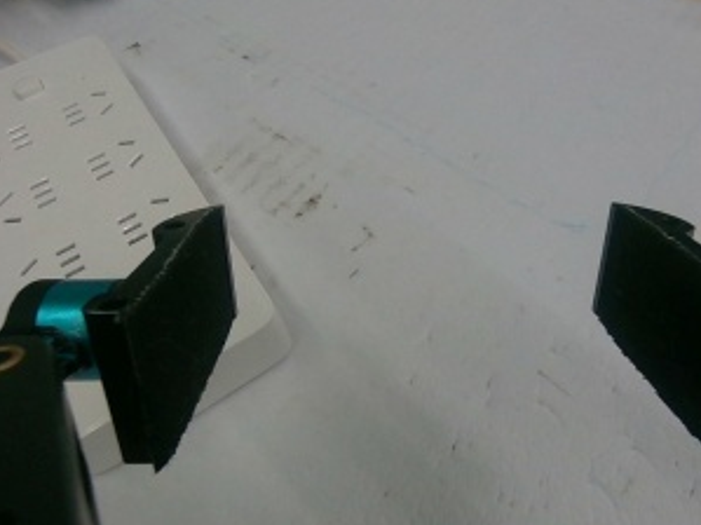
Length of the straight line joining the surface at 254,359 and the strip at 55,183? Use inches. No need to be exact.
Straight line: 5 in.
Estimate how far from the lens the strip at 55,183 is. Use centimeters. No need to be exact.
22 cm or so.
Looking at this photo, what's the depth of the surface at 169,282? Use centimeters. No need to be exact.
It's about 9 cm away.
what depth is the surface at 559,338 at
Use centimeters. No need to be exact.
Estimated at 19 cm.
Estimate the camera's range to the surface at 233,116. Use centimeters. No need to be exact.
Depth: 28 cm.
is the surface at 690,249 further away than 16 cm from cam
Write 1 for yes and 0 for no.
0
